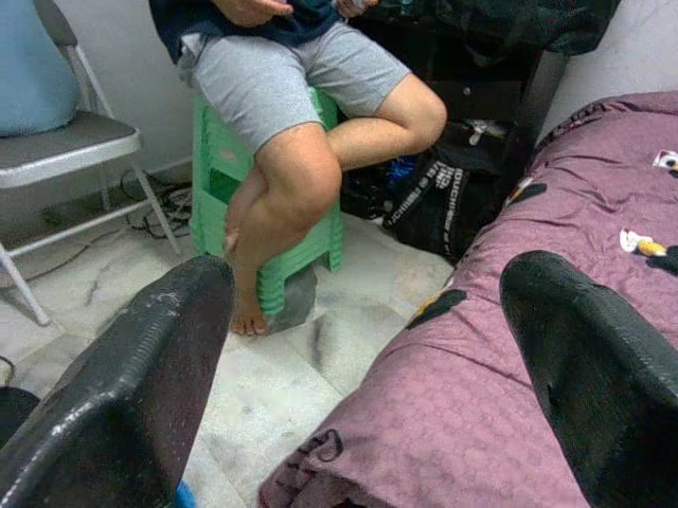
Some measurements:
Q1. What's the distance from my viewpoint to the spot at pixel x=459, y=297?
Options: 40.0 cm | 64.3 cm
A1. 64.3 cm

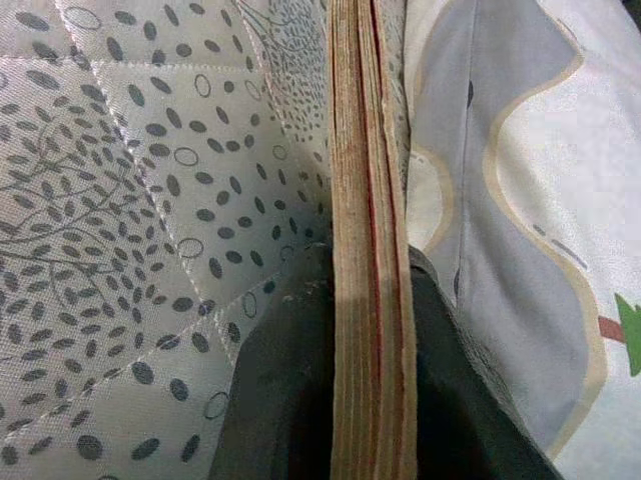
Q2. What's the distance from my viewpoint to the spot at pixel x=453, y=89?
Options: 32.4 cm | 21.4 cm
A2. 32.4 cm

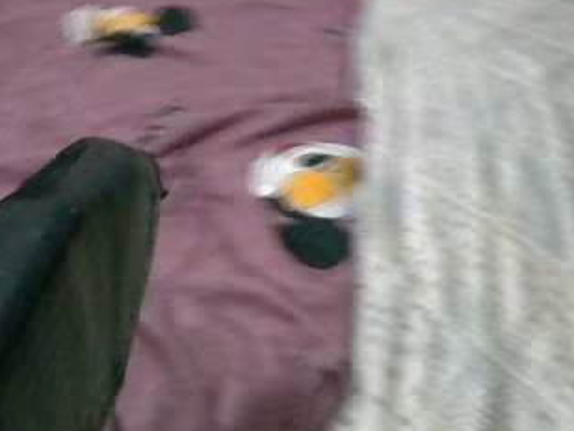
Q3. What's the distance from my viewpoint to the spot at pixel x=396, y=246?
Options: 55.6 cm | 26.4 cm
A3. 55.6 cm

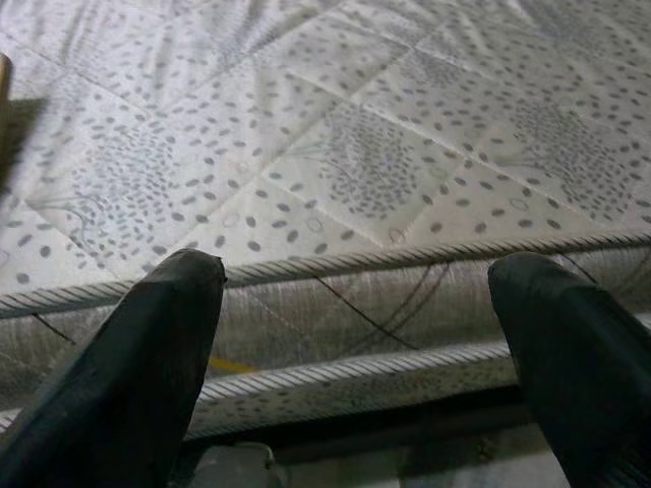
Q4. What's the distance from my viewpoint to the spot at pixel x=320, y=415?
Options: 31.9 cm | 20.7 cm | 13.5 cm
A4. 31.9 cm

